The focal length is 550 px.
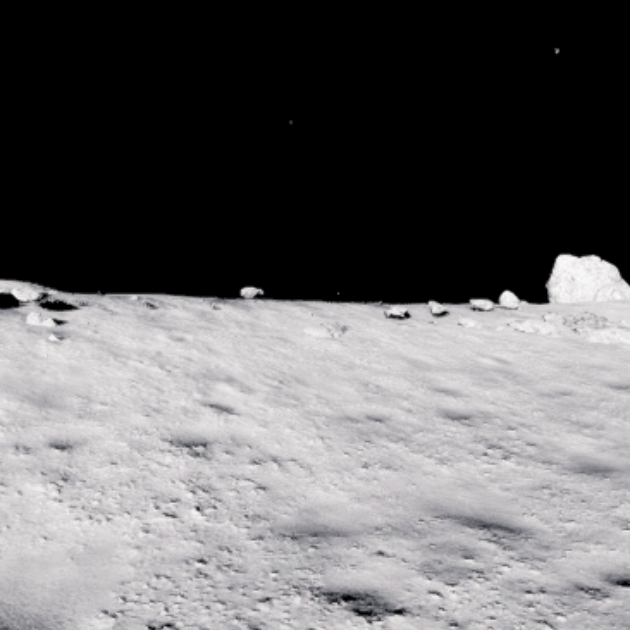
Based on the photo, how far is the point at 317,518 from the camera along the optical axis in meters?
5.50

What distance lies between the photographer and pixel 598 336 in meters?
13.3

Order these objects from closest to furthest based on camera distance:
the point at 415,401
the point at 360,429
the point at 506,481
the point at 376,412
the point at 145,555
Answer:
the point at 145,555 < the point at 506,481 < the point at 360,429 < the point at 376,412 < the point at 415,401

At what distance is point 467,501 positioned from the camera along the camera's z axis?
19.6 ft

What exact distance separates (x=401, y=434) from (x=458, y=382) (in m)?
2.84

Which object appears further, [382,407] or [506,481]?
[382,407]

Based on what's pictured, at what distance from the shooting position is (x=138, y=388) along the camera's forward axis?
8.24 metres

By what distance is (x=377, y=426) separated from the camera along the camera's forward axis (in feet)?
26.0

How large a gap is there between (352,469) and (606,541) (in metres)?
2.88

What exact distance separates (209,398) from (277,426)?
4.07 ft

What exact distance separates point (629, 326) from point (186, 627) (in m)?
15.2

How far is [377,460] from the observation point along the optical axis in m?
6.88

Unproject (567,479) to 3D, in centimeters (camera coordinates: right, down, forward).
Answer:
(323, 212, 664)

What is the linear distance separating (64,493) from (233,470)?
1668mm

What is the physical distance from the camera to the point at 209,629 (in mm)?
3804

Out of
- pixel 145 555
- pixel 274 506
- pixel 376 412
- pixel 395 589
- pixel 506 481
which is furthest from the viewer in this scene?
pixel 376 412

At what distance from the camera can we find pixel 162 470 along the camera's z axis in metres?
6.17

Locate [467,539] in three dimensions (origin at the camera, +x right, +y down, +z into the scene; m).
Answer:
(1.48, 2.18, 5.11)

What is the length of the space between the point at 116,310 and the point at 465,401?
8039mm

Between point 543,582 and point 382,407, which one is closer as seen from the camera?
point 543,582

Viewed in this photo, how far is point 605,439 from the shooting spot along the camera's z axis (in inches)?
316

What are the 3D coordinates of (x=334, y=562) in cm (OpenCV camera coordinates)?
(19, 215, 468)

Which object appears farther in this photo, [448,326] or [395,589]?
[448,326]
